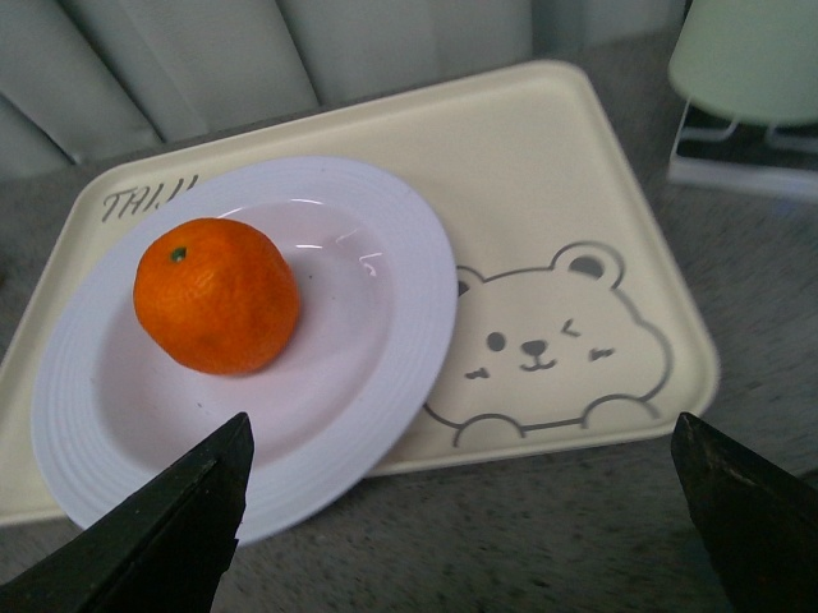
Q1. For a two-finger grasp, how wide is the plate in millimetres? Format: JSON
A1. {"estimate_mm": 216}

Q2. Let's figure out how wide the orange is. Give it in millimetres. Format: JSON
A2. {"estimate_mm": 75}

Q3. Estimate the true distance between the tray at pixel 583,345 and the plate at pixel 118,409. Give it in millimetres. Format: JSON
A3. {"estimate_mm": 227}

